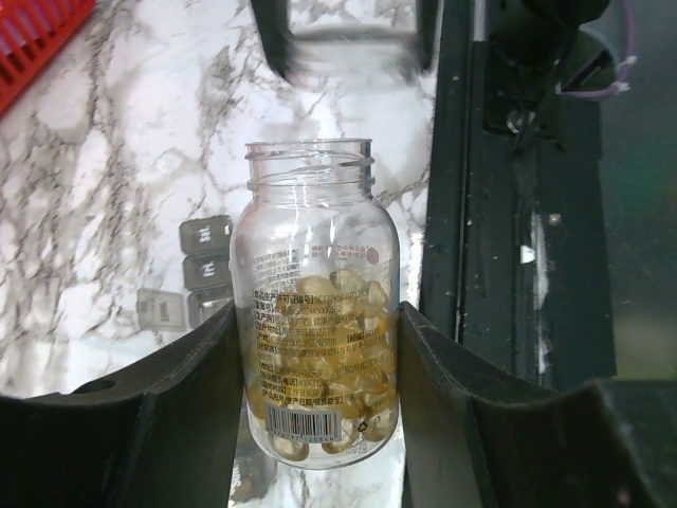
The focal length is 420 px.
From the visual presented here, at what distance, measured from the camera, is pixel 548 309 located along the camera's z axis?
1.098ft

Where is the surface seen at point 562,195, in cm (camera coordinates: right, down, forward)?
(19.9, -5.7, 37.1)

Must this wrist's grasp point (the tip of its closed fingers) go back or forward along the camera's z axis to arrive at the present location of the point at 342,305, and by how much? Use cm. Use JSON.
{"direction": "back", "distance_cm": 4.1}

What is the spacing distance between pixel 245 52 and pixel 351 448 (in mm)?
391

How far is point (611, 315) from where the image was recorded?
0.337 metres

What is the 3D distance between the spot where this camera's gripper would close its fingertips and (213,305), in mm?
175

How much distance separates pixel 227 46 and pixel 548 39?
29.9 centimetres

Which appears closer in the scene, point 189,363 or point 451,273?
point 189,363

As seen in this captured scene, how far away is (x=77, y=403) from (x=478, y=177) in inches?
14.50

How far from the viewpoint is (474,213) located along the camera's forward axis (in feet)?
1.194

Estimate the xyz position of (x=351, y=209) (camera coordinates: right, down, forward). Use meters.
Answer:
(0.003, -0.013, 0.105)

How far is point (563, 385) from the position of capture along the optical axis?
0.316m

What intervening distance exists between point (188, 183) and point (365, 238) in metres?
0.285

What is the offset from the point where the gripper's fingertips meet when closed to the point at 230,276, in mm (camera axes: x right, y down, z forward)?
(-75, -6, 155)

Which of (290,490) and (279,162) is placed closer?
(279,162)

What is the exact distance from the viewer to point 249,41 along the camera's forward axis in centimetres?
40.4

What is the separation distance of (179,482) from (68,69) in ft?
1.411

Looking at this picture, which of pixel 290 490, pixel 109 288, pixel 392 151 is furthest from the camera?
pixel 392 151

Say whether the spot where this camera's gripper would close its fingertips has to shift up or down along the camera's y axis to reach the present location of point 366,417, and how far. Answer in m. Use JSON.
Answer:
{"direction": "down", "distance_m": 0.027}

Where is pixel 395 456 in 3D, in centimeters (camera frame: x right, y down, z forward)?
(3.8, 14.1, 29.5)

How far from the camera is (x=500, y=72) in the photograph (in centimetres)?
40.6

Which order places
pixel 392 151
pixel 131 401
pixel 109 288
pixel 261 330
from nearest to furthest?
pixel 131 401, pixel 261 330, pixel 109 288, pixel 392 151

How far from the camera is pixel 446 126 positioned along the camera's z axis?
0.391m

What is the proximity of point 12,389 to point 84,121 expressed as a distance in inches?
8.94

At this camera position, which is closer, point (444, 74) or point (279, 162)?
point (279, 162)

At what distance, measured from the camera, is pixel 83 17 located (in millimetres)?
386

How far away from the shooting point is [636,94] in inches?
16.32
